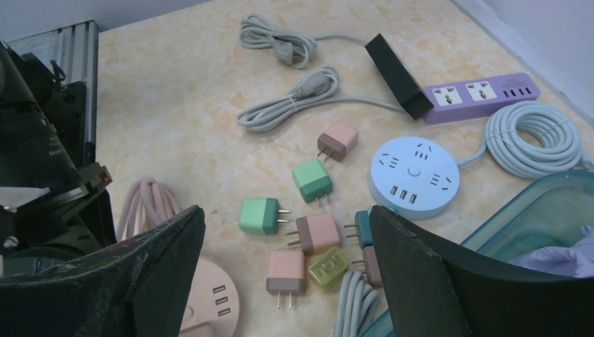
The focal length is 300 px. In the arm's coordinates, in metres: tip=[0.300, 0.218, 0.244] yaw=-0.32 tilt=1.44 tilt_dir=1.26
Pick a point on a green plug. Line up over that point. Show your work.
Green plug: pixel (312, 179)
Where the gripper would land: (304, 298)
Gap right in the picture ≈ 0.014 m
Gap up in the picture ≈ 0.136 m
Picture right, in the arm's axes = (cos(yaw), sin(yaw)) = (cos(-0.32), sin(-0.32)) = (0.949, -0.315)
Picture up, in the arm's axes = (-sin(yaw), cos(yaw)) = (0.315, 0.949)
Move = gap right · picture right + gap up · picture up = 0.014 · (0.949, -0.315) + 0.136 · (0.315, 0.949) = (0.056, 0.125) m
Goal = tip + move = (0.300, 0.218) + (0.056, 0.125) = (0.356, 0.343) m
Length of the move = √(0.056² + 0.125²) = 0.137 m
Lined up before moving (within 0.02 m)? 0.137 ≥ 0.02, so no
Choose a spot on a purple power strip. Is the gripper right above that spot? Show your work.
Purple power strip: pixel (466, 100)
Where the gripper would land: (304, 298)
Gap right in the picture ≈ 0.237 m
Gap up in the picture ≈ 0.250 m
Picture right, in the arm's axes = (cos(yaw), sin(yaw)) = (cos(-0.32), sin(-0.32)) = (0.949, -0.315)
Picture up, in the arm's axes = (-sin(yaw), cos(yaw)) = (0.315, 0.949)
Move = gap right · picture right + gap up · picture up = 0.237 · (0.949, -0.315) + 0.250 · (0.315, 0.949) = (0.304, 0.163) m
Goal = tip + move = (0.300, 0.218) + (0.304, 0.163) = (0.604, 0.381) m
Length of the move = √(0.304² + 0.163²) = 0.345 m
Lined up (within 0.02 m)? 0.345 ≥ 0.02, so no
